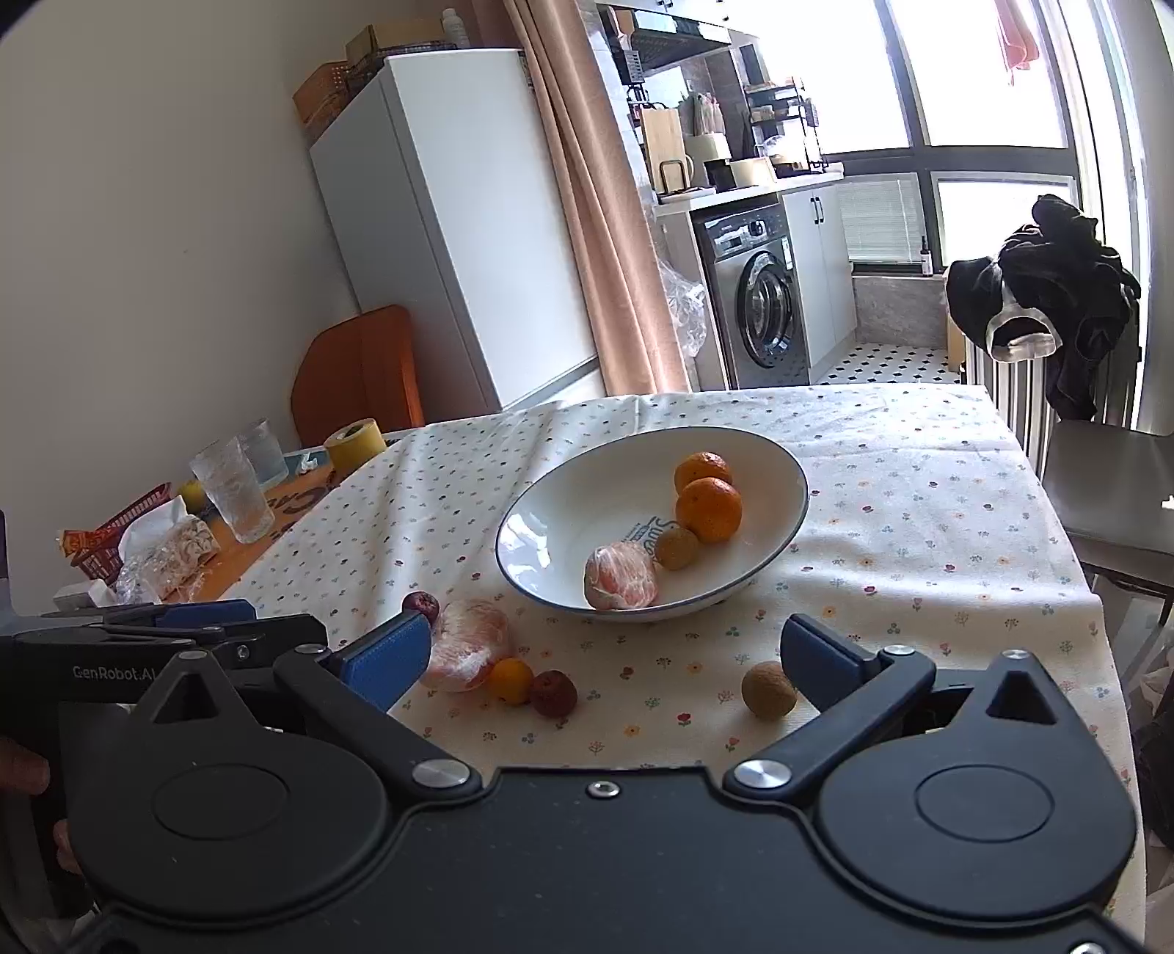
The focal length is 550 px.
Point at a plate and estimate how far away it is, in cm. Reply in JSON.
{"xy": [613, 492], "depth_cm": 42.7}
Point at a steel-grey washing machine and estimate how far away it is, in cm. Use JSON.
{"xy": [743, 246], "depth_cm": 175.1}
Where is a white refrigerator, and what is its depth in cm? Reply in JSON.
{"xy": [434, 170], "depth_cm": 97.6}
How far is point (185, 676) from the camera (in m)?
0.067
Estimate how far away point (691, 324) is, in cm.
159.6
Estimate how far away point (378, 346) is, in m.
1.242
